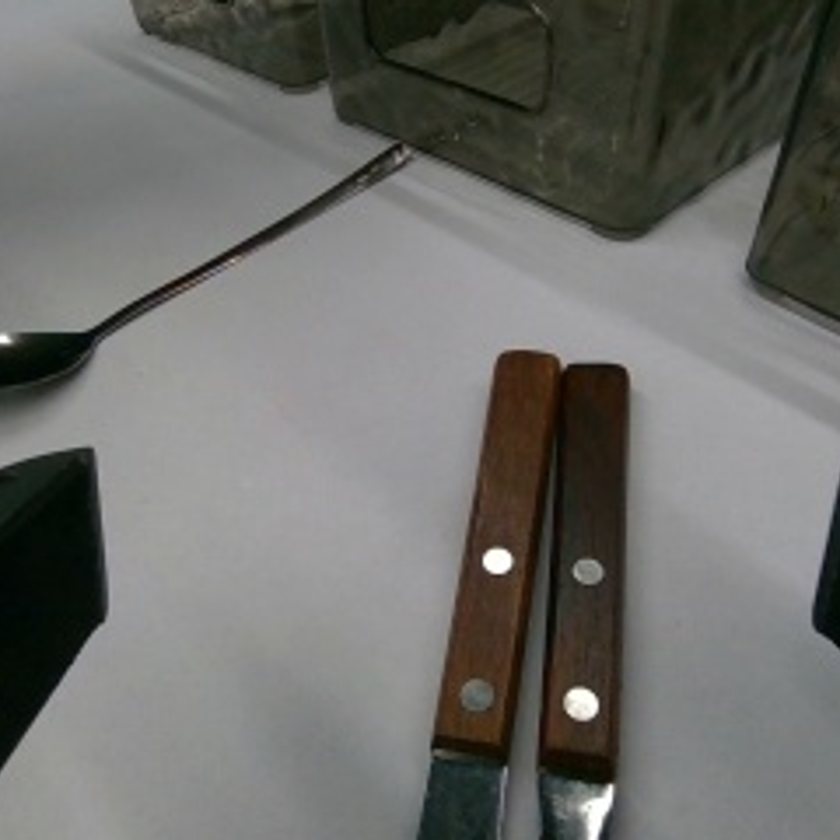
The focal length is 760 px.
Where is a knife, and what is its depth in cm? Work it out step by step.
Location: (470, 722)
Endpoints: (455, 591), (531, 602)
Size in the image = √((531 − 455)² + (602 − 591)²) = 77 px
Actual size ≈ 1.4 cm
Depth = focal length × actual size / size in the image = 760 × 1.4 / 77 = 13.8 cm
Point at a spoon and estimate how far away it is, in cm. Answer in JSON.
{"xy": [8, 358], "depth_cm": 21.2}
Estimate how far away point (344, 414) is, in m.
0.195
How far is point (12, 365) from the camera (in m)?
0.211
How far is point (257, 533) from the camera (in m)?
0.173
